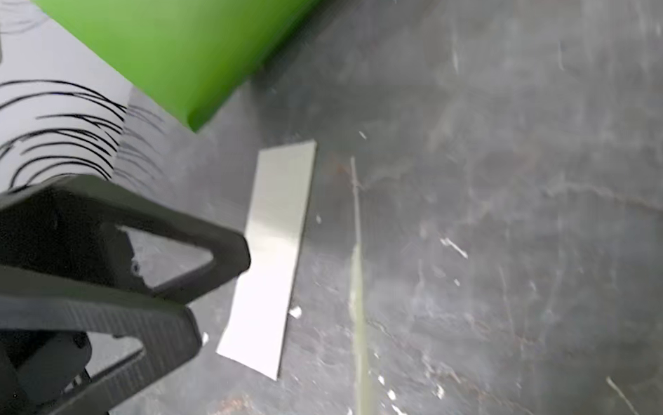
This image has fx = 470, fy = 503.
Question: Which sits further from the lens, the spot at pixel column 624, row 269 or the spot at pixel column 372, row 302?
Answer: spot at pixel column 372, row 302

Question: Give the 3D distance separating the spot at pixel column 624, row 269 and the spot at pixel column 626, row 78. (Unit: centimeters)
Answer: 6.2

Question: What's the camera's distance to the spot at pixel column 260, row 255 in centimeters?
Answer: 32.3

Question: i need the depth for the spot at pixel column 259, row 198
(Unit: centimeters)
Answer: 34.1

